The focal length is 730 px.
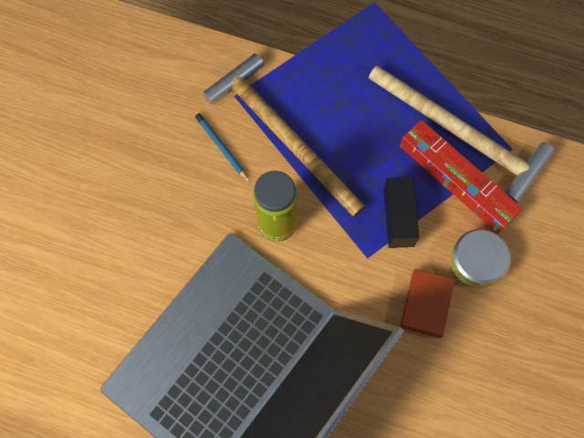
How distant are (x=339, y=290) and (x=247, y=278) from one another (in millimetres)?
140

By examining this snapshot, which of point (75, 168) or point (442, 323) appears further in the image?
point (75, 168)

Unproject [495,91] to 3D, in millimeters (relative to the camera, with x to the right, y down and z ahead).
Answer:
(593, -372, 2146)

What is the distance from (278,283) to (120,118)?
383 millimetres

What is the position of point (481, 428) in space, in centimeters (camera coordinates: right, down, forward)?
(26.8, 29.7, 104.1)

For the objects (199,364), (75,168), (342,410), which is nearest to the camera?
(342,410)

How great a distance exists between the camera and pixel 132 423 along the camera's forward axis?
104.7 centimetres

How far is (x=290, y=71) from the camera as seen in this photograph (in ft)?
4.025

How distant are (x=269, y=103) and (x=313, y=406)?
0.512m

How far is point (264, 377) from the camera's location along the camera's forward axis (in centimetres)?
105.4

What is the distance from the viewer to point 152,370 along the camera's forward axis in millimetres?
1059

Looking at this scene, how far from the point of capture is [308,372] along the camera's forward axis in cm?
100.6

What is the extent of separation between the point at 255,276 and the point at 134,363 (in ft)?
0.709

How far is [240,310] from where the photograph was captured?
108.5cm

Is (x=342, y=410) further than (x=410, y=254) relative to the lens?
No

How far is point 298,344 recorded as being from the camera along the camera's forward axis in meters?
1.069

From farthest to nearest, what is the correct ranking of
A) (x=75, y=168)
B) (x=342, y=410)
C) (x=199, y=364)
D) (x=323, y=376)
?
(x=75, y=168)
(x=199, y=364)
(x=323, y=376)
(x=342, y=410)

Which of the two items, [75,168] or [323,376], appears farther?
[75,168]

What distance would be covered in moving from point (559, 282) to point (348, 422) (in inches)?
15.07

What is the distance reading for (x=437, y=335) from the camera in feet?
3.501

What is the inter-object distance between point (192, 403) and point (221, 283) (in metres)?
0.179

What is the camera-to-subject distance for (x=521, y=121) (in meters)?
2.114

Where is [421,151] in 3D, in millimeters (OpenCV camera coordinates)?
(200, -105, 1140)
